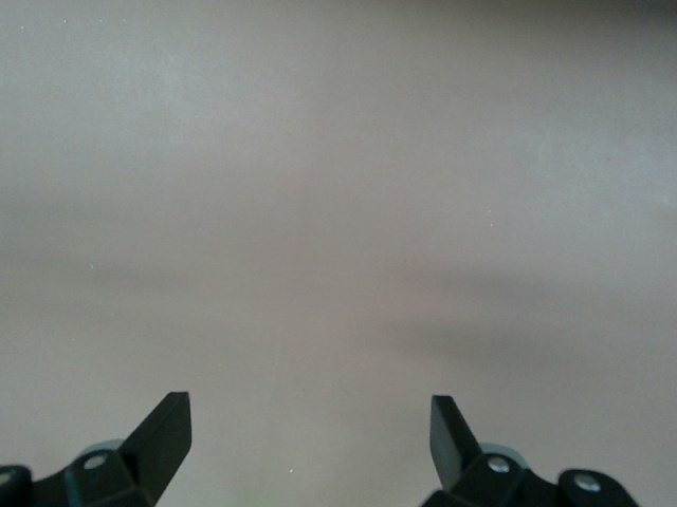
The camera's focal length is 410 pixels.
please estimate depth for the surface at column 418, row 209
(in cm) 54.8 cm
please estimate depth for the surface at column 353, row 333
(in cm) 58.7 cm
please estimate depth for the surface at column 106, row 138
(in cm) 53.8 cm
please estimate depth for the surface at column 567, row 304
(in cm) 57.0 cm
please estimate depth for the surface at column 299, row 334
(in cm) 58.9 cm
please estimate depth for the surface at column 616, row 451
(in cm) 61.3 cm
